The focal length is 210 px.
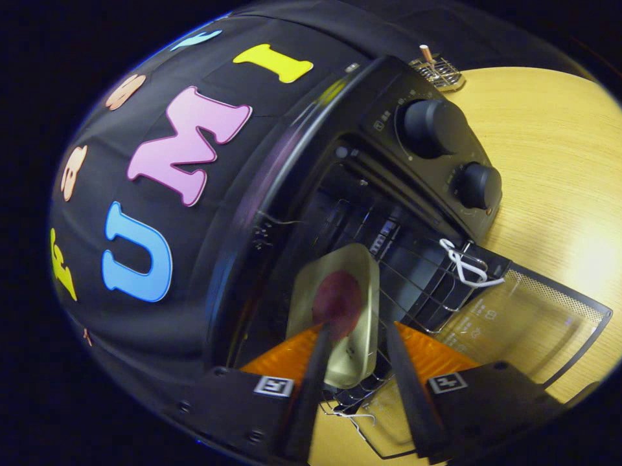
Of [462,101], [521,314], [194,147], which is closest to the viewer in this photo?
[521,314]

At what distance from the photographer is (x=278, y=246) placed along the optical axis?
0.09 m

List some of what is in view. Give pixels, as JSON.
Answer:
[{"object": "wire rack", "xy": [415, 285]}, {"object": "white cord", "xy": [464, 265]}, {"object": "small tray", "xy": [353, 268]}, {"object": "wooden table", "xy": [571, 194]}]

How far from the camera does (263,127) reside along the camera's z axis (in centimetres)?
54.7

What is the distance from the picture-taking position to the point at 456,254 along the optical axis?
0.403ft

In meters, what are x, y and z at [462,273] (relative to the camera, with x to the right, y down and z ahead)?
(0.103, 0.032, 0.116)

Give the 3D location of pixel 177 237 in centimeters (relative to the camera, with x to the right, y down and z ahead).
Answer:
(-39.8, 0.9, 53.7)

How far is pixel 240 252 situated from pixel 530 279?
0.20 metres

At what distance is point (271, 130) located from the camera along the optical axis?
0.56 meters

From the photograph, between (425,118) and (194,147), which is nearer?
(425,118)

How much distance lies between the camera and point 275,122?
55.3cm

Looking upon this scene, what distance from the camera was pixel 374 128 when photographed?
7.9 centimetres

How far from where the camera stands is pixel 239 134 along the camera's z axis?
53.2 cm

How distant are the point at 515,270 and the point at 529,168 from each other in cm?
13.2

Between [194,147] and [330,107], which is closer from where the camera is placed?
[330,107]

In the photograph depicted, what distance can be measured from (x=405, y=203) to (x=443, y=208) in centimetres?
2.8

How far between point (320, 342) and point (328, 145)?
0.12 metres

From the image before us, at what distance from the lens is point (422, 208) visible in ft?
0.37
